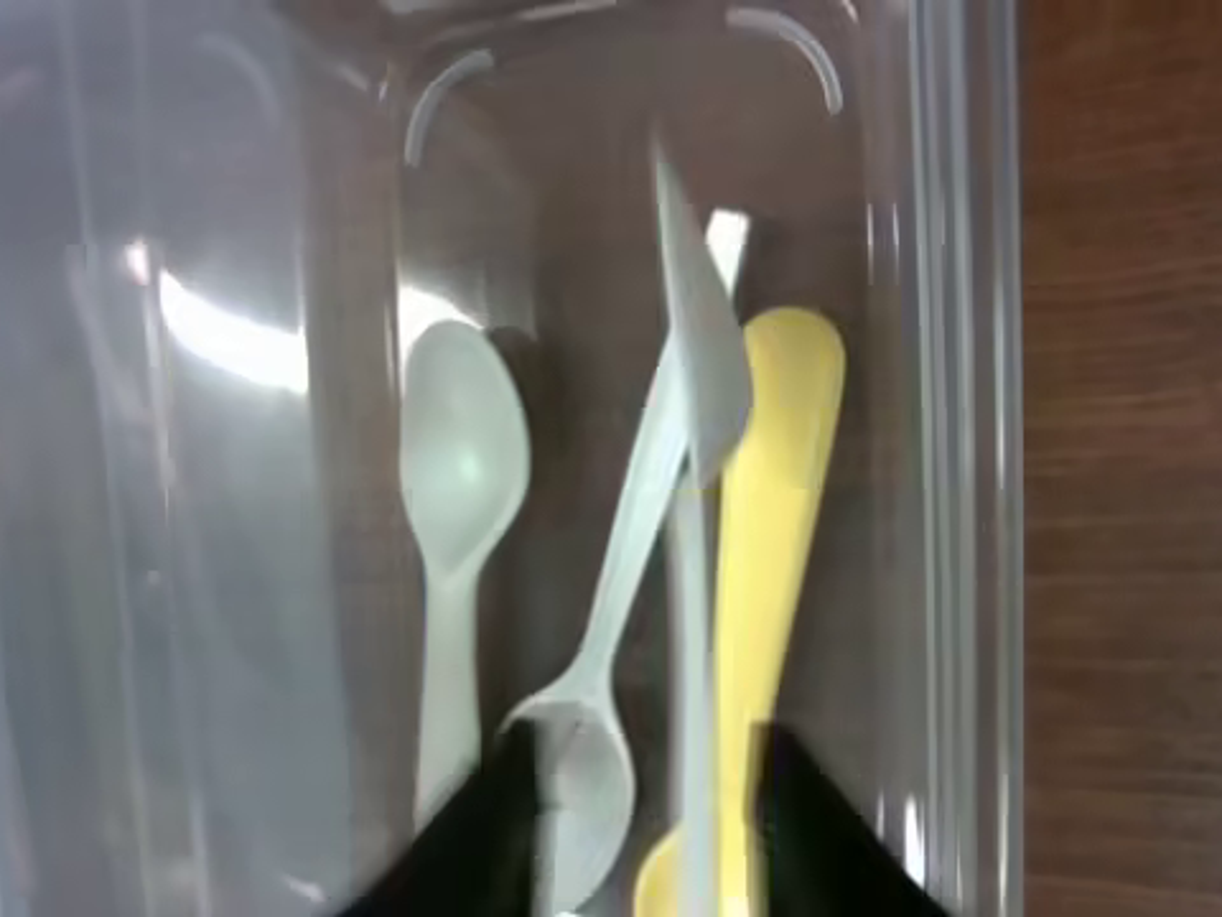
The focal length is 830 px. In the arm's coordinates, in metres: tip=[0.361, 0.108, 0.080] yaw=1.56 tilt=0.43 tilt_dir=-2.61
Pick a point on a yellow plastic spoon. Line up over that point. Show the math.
Yellow plastic spoon: pixel (777, 513)
Going straight down, the gripper lands at: (737, 602)
Offset right in the image ~ 0.008 m
Offset up in the image ~ 0.019 m
Image right, in the arm's axes = (cos(yaw), sin(yaw)) = (cos(1.56), sin(1.56)) = (0.011, 1.000)
Image up, in the arm's axes = (-sin(yaw), cos(yaw)) = (-1.000, 0.011)
Move = offset right * image right + offset up * image up = 0.008 * (0.011, 1.000) + 0.019 * (-1.000, 0.011) = (-0.019, 0.008) m
New position = tip + move = (0.361, 0.108) + (-0.019, 0.008) = (0.342, 0.116) m
Length of the move = sqrt((-0.019)**2 + 0.008**2) = 0.021 m
Already lined up (within 0.02 m)? 0.021 >= 0.02, so no
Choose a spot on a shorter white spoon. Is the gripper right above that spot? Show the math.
Shorter white spoon: pixel (459, 459)
Going straight down, the gripper lands at: (737, 602)
Offset right in the image ~ -0.062 m
Offset up in the image ~ 0.028 m
Image right, in the arm's axes = (cos(yaw), sin(yaw)) = (cos(1.56), sin(1.56)) = (0.011, 1.000)
Image up, in the arm's axes = (-sin(yaw), cos(yaw)) = (-1.000, 0.011)
Move = offset right * image right + offset up * image up = -0.062 * (0.011, 1.000) + 0.028 * (-1.000, 0.011) = (-0.029, -0.062) m
New position = tip + move = (0.361, 0.108) + (-0.029, -0.062) = (0.332, 0.046) m
Length of the move = sqrt((-0.029)**2 + (-0.062)**2) = 0.068 m
Lined up (within 0.02 m)? 0.068 >= 0.02, so no
